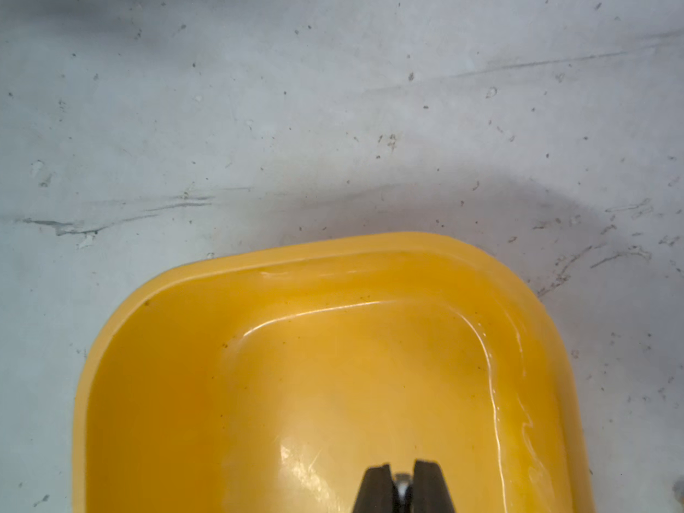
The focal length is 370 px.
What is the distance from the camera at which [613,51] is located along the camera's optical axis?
0.166 m

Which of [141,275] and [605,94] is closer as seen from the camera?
[605,94]

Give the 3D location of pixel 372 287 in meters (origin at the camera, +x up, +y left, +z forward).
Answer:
(-0.014, -0.015, 0.171)

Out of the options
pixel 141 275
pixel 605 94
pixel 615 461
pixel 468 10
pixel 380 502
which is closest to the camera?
pixel 380 502

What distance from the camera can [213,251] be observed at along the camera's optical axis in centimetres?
21.0

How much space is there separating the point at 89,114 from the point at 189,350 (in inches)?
6.02

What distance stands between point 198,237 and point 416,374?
13.4 cm

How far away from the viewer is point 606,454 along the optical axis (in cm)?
14.4

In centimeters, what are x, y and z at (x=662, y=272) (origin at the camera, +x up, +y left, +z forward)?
(-0.7, -14.6, 14.7)

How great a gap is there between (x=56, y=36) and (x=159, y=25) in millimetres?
69

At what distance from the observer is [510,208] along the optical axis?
0.170 meters

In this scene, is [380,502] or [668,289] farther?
[668,289]

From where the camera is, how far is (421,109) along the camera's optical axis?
0.189m

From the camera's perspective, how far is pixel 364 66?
20.0 centimetres

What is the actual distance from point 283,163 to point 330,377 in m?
0.106

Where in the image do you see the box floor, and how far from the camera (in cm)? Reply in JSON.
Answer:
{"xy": [334, 386], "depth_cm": 17.9}

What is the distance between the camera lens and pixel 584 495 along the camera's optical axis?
9.2cm

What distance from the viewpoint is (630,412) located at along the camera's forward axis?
14.3cm
